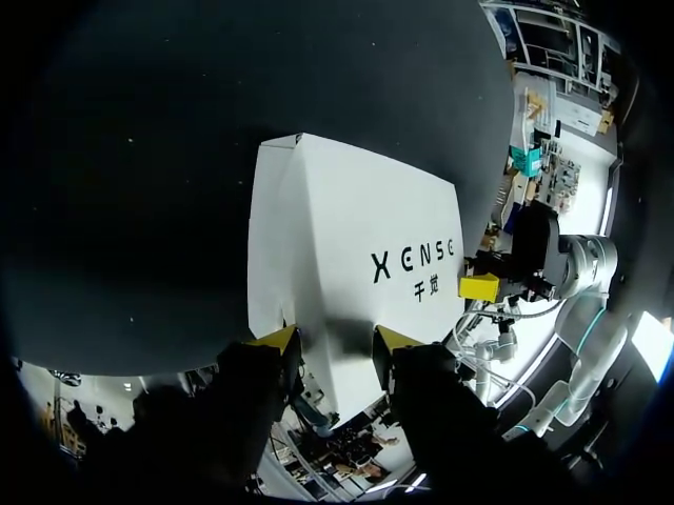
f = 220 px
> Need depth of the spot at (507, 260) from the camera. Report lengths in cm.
About 23.0 cm
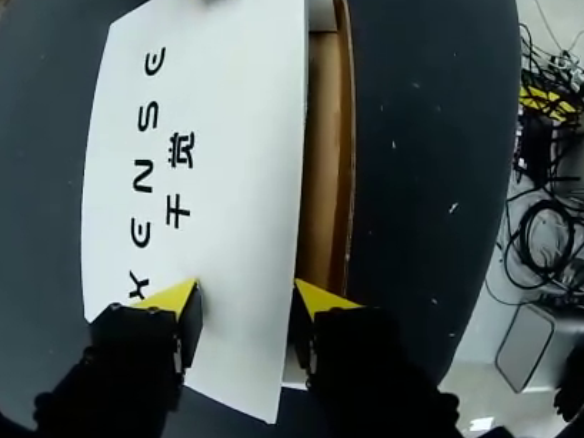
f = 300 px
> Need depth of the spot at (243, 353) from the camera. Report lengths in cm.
About 11.1 cm
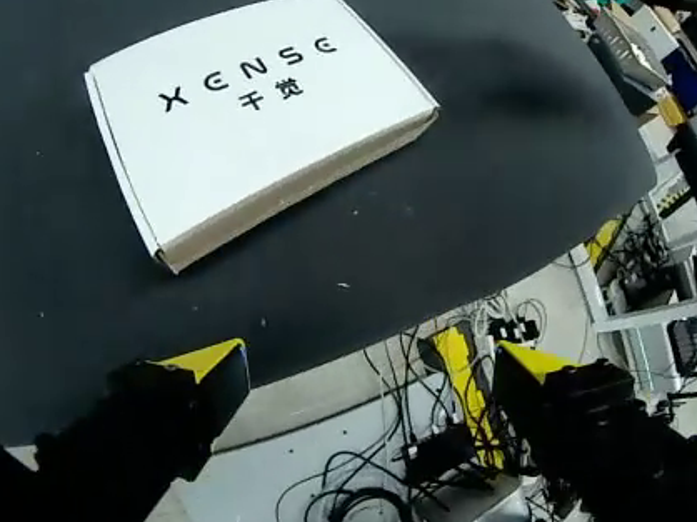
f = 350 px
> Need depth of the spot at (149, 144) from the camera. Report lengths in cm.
About 15.6 cm
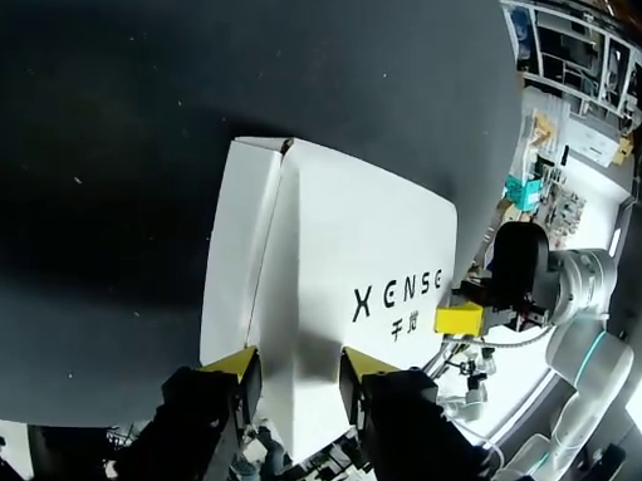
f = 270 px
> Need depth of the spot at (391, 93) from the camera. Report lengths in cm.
About 16.4 cm
